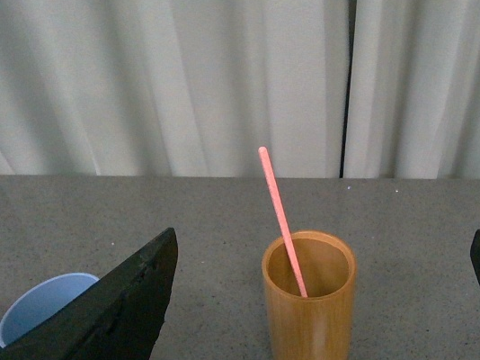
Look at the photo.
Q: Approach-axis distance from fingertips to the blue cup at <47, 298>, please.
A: 5.5 in
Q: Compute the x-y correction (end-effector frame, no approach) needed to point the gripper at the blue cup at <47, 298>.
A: 9.0 in to the left and 8.0 in down
